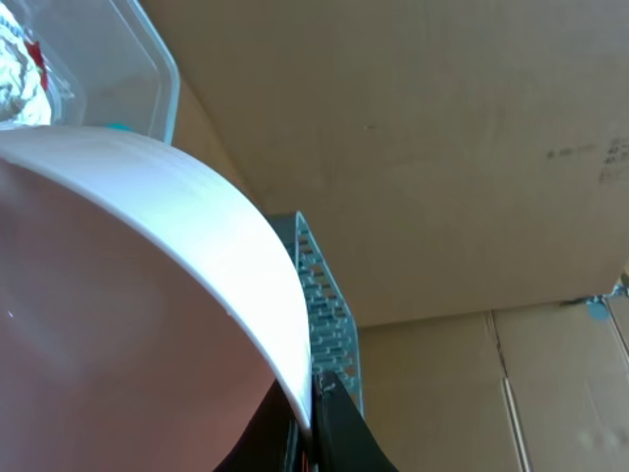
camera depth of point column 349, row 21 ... 55.0cm
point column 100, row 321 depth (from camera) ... 13.6cm
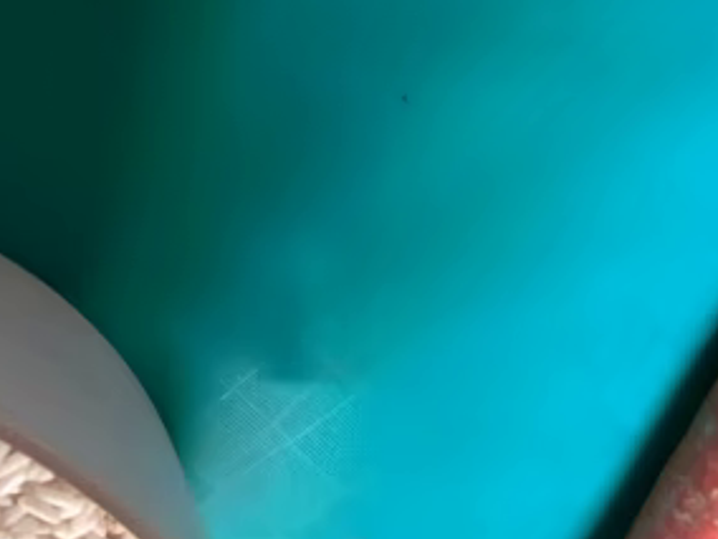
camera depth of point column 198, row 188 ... 10.0cm
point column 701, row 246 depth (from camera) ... 11.8cm
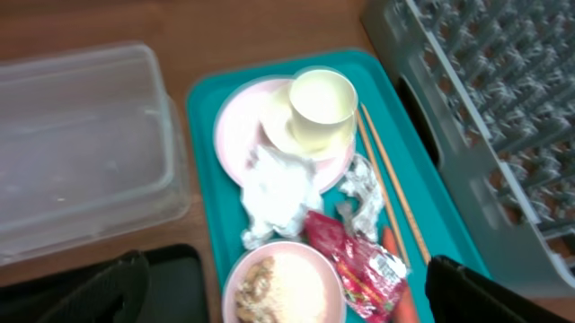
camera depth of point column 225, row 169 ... 36.5cm
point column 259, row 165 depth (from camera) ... 34.9cm
